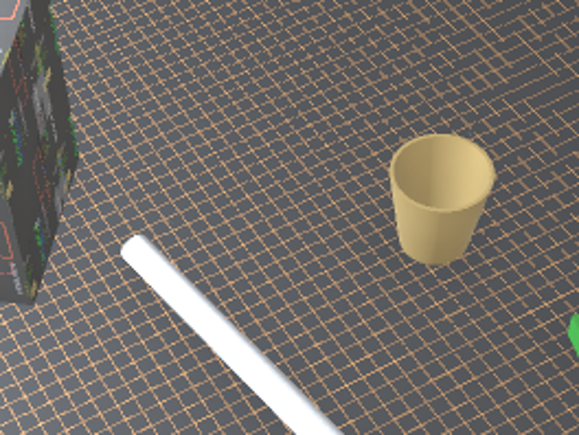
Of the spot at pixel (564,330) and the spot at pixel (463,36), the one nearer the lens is the spot at pixel (564,330).
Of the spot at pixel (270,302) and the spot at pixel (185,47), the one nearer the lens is the spot at pixel (270,302).
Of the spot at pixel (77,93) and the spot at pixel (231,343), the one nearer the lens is the spot at pixel (231,343).
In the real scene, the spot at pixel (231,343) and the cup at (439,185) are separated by 22.2 cm, point to point.
